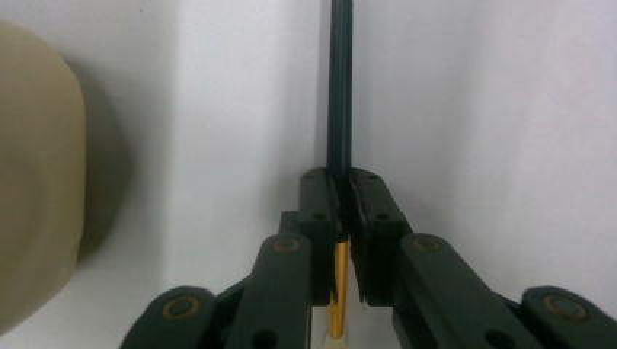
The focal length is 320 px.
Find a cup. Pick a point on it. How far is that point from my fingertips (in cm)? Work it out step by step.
Where the fingertips would meet: at (336, 195), depth: about 11.4 cm
Cup: at (35, 191), depth: about 7.9 cm
Forward = object depth - fingertip depth = 7.9 - 11.4 = -3.5 cm
Right of the fingertips: about -7.9 cm
Down from the fingertips: about -0.3 cm
Straight-line distance = sqrt(forward^2 + right^2 + down^2) = sqrt((-3.5)^2 + (-7.9)^2 + (-0.3)^2) = 8.6 cm
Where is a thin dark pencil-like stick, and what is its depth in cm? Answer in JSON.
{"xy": [338, 87], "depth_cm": 9.3}
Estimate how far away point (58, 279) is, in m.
0.096
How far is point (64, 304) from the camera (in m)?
0.109
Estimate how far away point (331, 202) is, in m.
0.078
